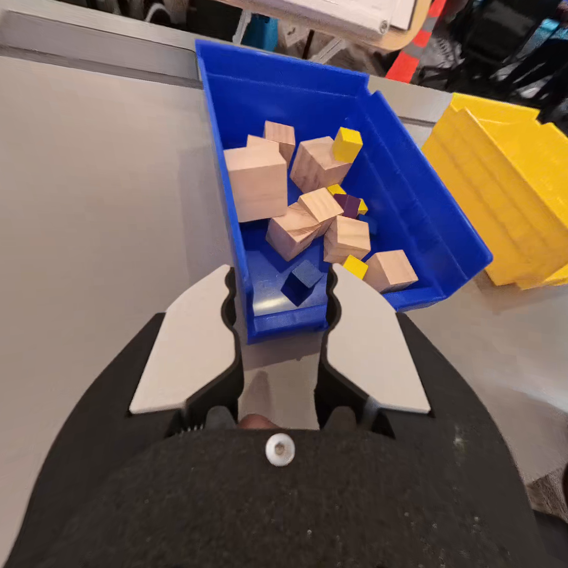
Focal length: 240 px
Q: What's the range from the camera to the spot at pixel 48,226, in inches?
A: About 8.7 in.
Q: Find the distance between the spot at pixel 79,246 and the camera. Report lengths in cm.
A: About 22.0 cm.
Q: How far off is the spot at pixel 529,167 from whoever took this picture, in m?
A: About 0.431 m.
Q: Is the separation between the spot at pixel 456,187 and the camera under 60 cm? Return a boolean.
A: True
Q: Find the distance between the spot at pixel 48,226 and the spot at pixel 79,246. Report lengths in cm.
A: About 3.5 cm.
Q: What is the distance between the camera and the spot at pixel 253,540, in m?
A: About 0.038 m.
